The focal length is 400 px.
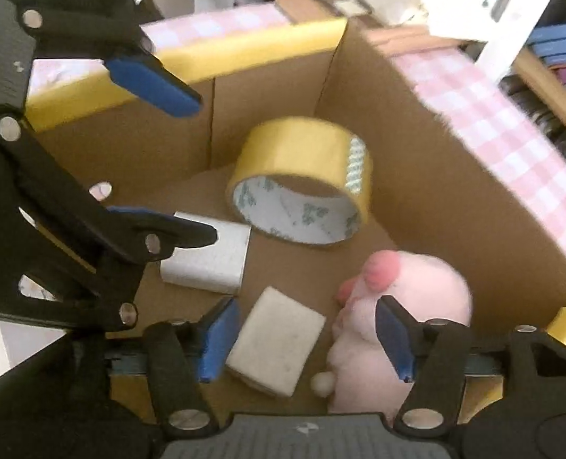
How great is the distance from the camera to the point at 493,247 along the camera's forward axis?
205mm

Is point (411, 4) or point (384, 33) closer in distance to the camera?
point (411, 4)

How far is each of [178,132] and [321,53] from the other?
111 mm

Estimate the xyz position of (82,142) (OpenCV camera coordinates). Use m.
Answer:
(-0.117, -0.049, 0.205)

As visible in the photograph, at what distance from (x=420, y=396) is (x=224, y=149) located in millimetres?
253

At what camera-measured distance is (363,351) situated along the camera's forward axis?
195 millimetres

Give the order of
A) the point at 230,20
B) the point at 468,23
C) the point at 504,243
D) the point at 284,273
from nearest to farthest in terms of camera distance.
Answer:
the point at 504,243 → the point at 284,273 → the point at 468,23 → the point at 230,20

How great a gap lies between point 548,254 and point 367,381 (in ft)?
0.385

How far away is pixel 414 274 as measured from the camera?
0.630ft

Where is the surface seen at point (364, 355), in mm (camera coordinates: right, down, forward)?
(42, 65, 195)

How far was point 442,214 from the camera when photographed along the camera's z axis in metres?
0.233

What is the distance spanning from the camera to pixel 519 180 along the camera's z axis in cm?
36.5

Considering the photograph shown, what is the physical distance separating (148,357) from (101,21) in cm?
11.8

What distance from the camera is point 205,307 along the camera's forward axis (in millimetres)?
248

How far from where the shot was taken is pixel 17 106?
8.7 centimetres

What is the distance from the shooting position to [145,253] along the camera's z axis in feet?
0.412

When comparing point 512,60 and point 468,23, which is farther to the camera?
point 512,60

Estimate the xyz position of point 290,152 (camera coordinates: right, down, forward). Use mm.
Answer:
(4, -44, 222)

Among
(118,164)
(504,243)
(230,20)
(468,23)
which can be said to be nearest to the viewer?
(504,243)

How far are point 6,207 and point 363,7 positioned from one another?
429 millimetres

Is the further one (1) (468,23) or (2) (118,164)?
(1) (468,23)

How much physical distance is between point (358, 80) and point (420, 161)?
0.071 meters

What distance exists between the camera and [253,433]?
56 millimetres
